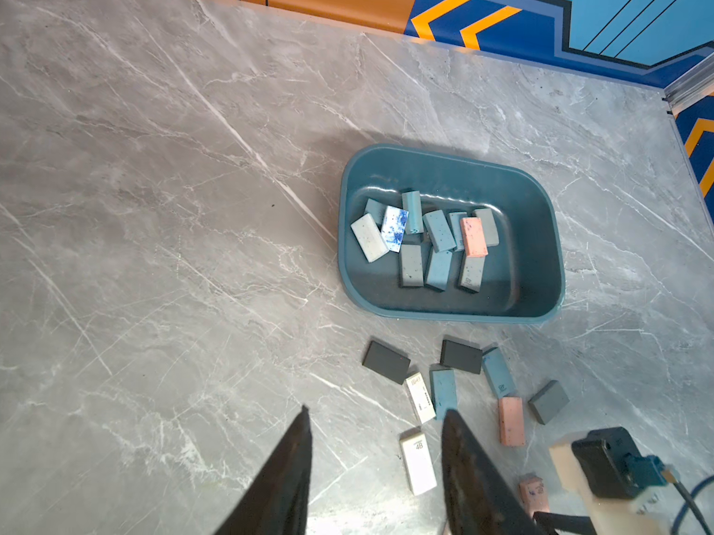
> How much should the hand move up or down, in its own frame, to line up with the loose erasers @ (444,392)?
Down by 7.1 inches
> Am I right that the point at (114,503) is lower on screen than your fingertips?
Yes
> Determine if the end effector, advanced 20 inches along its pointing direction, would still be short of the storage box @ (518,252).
No
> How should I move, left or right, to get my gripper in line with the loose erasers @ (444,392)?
Right
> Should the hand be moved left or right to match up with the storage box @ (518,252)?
Right
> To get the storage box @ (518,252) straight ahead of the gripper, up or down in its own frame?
Down
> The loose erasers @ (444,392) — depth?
Around 12.7 inches
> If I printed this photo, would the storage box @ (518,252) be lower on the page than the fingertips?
No
